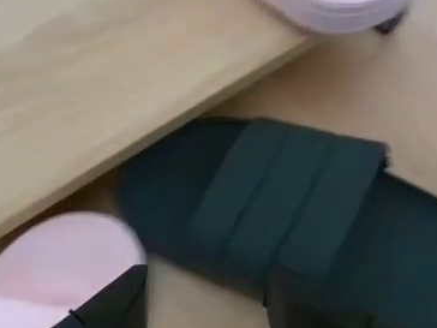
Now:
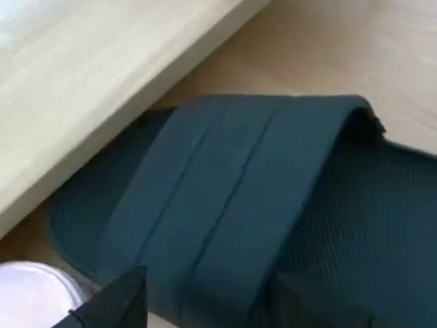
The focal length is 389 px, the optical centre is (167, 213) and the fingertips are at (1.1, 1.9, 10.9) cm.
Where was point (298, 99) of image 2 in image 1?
[343, 138]
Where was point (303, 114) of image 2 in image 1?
[349, 152]
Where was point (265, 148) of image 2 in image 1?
[325, 176]
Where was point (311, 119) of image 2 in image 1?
[355, 158]
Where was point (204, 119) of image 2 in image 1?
[275, 141]
